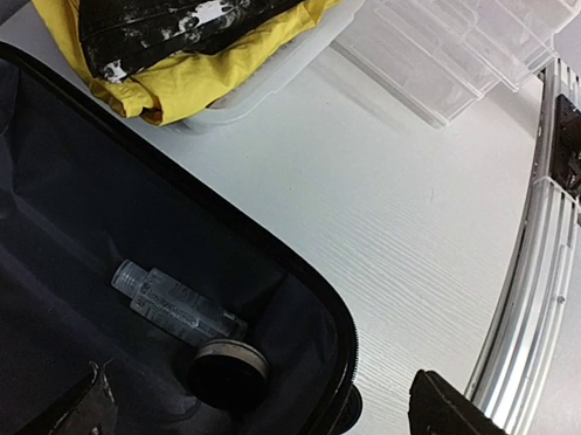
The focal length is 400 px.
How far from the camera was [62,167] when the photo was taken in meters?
0.307

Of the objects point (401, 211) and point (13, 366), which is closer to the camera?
point (13, 366)

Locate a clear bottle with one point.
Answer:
(168, 301)

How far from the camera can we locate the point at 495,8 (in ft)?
1.110

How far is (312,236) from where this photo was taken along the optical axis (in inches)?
15.51

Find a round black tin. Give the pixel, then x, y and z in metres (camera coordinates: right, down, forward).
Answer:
[229, 370], at (-0.044, 0.115, 0.282)

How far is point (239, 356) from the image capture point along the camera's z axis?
0.286 metres

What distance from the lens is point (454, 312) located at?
16.59 inches

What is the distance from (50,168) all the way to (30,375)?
184mm

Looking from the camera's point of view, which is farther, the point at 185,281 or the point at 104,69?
the point at 185,281

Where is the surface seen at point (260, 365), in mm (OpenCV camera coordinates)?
(-22, 114, 291)

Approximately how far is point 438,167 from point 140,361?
1.295ft

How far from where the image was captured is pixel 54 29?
247mm

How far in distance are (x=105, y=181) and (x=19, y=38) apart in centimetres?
25.3

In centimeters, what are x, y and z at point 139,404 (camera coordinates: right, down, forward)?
(-12.2, 15.6, 28.8)

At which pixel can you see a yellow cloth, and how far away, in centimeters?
(194, 71), 28.4 centimeters

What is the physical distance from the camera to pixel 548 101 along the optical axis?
0.587 metres

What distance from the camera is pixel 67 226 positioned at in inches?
12.34

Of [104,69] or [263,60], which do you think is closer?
[104,69]

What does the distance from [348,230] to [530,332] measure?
0.286m
